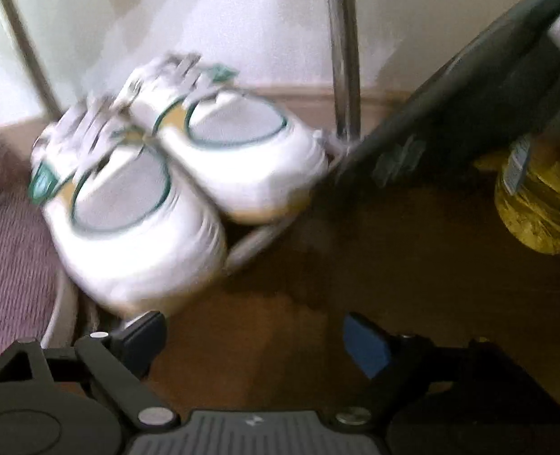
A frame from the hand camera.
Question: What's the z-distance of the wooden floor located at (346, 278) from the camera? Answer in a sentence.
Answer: From the lens, the wooden floor located at (346, 278) is about 280 millimeters away.

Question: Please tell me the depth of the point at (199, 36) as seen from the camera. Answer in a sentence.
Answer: The point at (199, 36) sits 318 millimeters from the camera.

